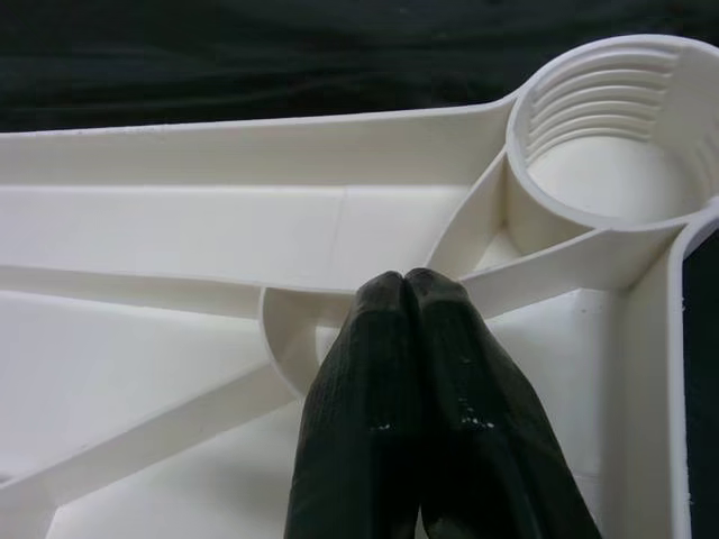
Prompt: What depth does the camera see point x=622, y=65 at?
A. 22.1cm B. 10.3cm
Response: B. 10.3cm

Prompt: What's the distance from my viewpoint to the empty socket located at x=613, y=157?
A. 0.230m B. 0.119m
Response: B. 0.119m

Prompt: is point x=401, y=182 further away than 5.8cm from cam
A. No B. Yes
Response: B. Yes

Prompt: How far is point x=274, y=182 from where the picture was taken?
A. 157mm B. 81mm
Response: A. 157mm

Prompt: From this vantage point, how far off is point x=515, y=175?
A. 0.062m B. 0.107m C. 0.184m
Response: B. 0.107m

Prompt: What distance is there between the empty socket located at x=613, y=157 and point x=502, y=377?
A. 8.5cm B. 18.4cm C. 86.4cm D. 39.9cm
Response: A. 8.5cm

